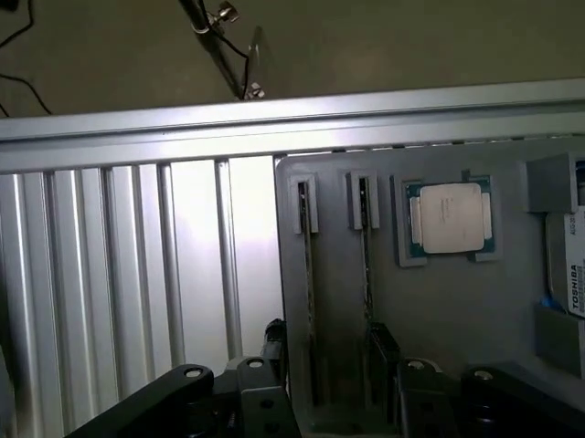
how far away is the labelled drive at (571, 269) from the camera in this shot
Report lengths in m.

0.203

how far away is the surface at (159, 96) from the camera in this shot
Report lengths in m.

1.125

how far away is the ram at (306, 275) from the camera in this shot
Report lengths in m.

0.232

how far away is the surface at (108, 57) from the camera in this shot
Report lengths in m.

1.130

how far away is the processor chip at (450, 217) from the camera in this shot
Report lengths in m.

0.218

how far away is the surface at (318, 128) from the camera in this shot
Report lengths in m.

0.241

